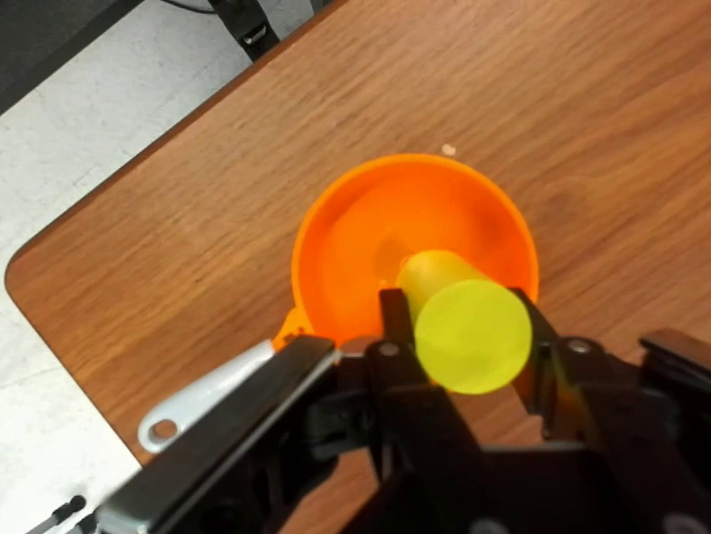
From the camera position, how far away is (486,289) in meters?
0.14

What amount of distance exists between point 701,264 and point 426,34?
14.7 centimetres

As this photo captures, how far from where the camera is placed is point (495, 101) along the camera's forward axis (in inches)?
8.64

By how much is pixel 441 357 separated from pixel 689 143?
15.7 cm

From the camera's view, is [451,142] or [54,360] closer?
[451,142]

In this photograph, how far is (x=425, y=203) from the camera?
0.22 m

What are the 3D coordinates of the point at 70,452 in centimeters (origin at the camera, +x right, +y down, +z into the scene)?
(-52.9, 34.6, 101.8)

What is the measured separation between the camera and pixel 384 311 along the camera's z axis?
152mm

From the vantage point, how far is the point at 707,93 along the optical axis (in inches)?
8.49

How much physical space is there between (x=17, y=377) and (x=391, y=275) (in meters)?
1.03

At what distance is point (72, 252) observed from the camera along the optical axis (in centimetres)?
23.5

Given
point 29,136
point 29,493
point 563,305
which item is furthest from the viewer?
point 29,493

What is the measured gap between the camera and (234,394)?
10.8cm

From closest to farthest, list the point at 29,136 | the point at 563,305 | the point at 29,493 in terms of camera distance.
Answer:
1. the point at 563,305
2. the point at 29,136
3. the point at 29,493

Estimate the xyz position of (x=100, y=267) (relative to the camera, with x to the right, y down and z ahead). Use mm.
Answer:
(-109, 0, 235)

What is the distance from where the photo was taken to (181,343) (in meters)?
0.24

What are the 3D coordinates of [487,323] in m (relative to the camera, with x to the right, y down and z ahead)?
(0.033, 0.014, 0.137)

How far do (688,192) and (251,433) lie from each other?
20.7 centimetres

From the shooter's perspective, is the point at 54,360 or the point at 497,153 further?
the point at 54,360

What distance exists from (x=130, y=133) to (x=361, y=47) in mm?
850

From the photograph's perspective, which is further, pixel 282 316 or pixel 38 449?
pixel 38 449

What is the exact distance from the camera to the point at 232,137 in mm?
226

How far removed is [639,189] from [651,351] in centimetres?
12.0
